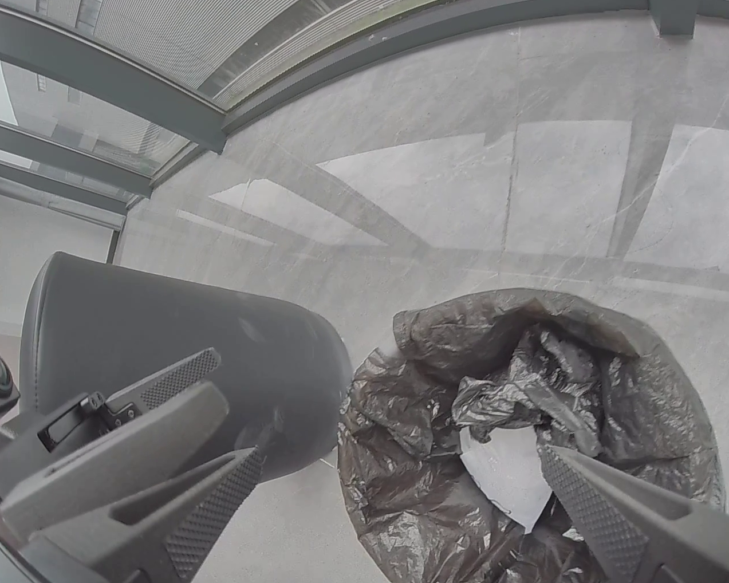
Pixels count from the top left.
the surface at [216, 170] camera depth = 44 inches
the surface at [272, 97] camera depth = 34 inches
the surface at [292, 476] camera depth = 22 inches
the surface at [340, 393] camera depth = 18 inches
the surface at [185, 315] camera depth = 12 inches
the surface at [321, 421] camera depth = 17 inches
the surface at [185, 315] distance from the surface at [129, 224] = 128 inches
